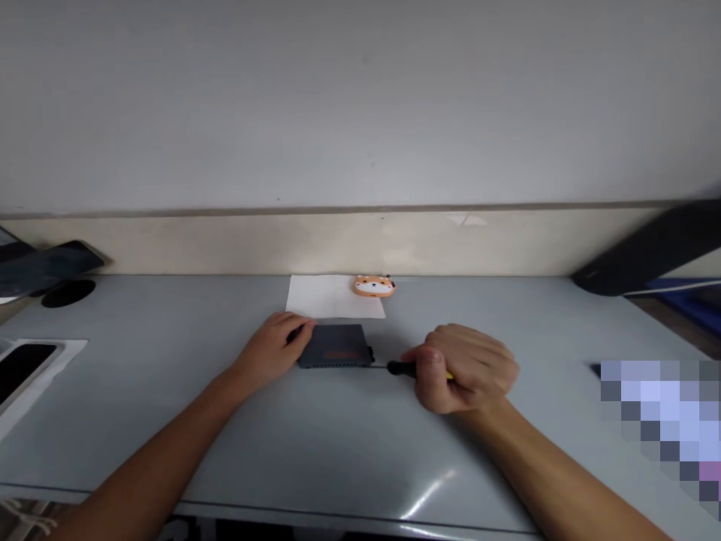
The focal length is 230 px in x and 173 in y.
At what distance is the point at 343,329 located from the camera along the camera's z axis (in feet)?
1.15

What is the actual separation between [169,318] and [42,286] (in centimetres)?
22.9

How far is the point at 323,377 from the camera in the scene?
0.31 meters

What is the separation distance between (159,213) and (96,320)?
0.923ft

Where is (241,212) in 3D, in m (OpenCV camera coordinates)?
(-0.193, -0.126, 0.344)

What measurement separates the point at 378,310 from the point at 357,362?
0.401 ft

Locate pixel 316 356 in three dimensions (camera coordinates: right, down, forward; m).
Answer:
(-0.062, 0.155, 0.319)

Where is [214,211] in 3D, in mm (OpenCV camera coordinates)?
(-238, -128, 335)

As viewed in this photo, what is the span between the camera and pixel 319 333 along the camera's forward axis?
33.8 centimetres

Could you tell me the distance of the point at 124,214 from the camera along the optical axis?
311 millimetres

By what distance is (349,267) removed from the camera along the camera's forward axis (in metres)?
0.46

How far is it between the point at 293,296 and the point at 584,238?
0.49 m

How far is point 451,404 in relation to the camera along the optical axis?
8.28 inches

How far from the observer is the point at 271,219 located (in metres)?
0.36

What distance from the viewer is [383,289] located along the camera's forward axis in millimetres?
431

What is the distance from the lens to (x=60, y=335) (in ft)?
0.94
